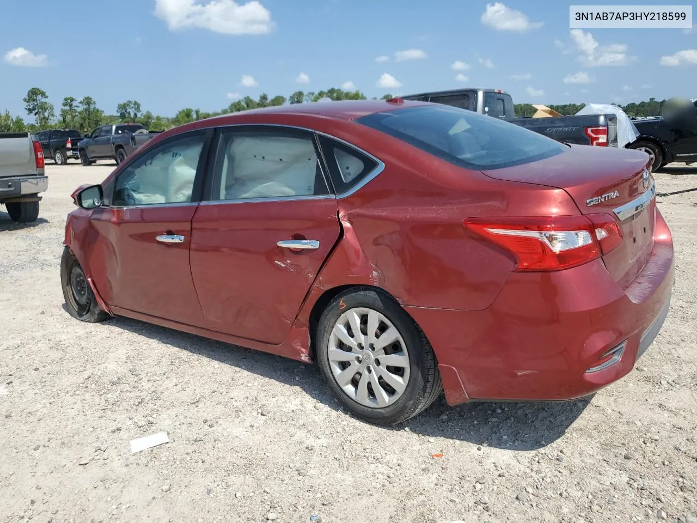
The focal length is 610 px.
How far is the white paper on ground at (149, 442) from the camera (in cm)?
320.1
